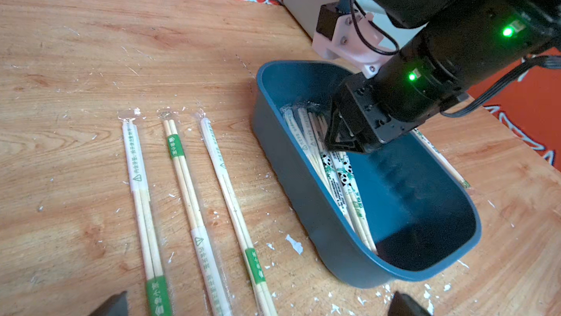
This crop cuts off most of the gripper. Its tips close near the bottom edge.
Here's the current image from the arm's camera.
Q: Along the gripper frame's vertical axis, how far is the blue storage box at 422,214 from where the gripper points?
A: down 9.7 centimetres
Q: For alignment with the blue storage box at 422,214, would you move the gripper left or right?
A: right
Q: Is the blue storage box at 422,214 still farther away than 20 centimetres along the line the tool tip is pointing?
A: no
